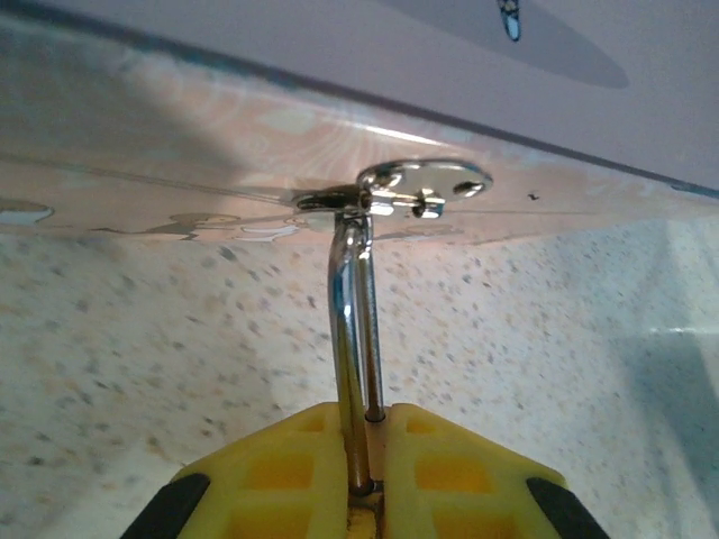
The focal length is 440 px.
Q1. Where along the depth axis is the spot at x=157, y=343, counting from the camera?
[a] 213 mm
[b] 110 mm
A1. [b] 110 mm

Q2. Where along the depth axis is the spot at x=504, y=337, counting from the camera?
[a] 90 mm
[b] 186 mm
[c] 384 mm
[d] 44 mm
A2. [b] 186 mm

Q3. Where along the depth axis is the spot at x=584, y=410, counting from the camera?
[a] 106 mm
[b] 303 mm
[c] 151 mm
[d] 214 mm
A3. [d] 214 mm

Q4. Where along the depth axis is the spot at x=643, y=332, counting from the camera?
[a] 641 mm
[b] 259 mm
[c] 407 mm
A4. [b] 259 mm

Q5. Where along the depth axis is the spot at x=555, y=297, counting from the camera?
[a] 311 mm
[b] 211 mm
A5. [b] 211 mm

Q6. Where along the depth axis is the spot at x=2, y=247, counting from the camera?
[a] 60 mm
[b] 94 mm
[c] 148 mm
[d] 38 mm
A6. [b] 94 mm

